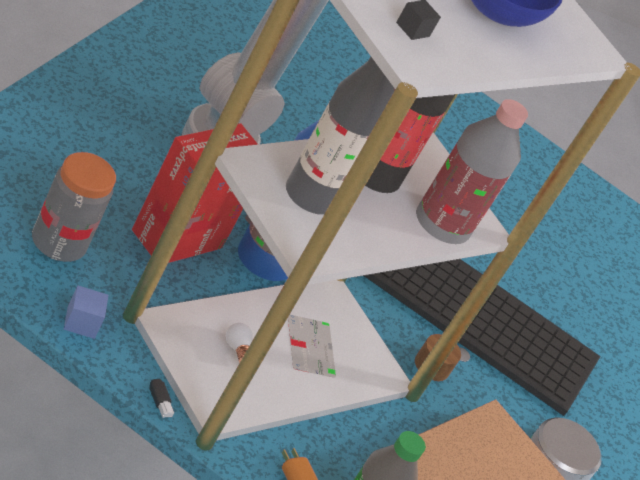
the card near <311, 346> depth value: 2.09m
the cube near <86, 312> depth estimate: 1.95m
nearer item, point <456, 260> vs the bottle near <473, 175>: the bottle near <473, 175>
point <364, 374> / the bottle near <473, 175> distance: 0.36m
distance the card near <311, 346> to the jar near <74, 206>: 0.33m
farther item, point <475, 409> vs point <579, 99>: point <579, 99>
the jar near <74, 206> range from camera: 1.98m
